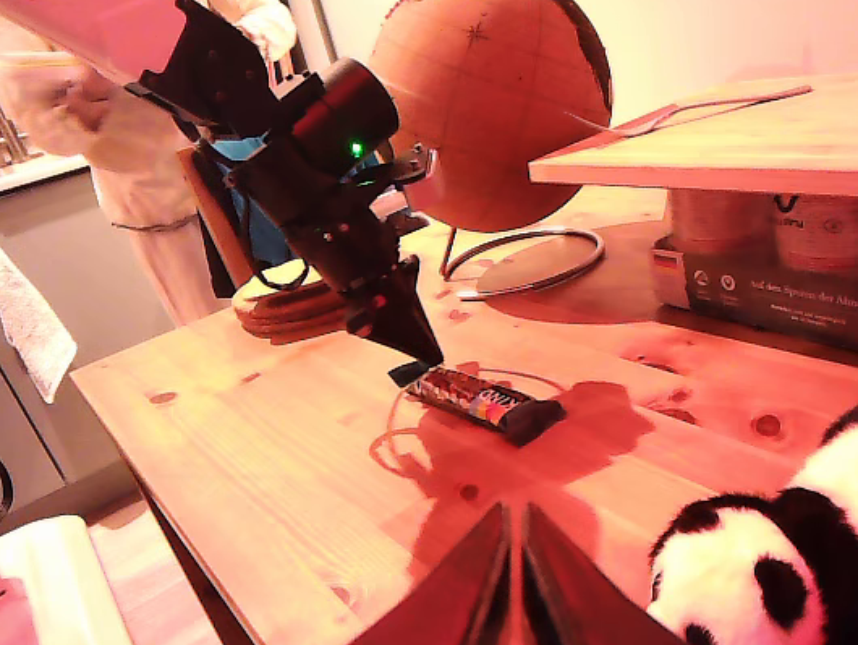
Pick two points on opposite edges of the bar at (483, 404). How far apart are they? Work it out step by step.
True size ≈ 3.4 cm
Endpoints: (477, 424), (490, 382)
Apparent size = sqrt((490 - 477)^2 + (424 - 382)^2) = 44 px
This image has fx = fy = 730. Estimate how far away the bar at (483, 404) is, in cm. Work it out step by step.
Depth = focal length * true size / apparent size = 730 * 3.4 / 44 = 56.4 cm
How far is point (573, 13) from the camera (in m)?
0.70
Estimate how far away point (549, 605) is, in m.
0.09
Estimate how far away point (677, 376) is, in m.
0.54
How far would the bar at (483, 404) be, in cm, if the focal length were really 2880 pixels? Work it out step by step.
Depth = focal length * true size / apparent size = 2880 * 3.4 / 44 = 222.5 cm
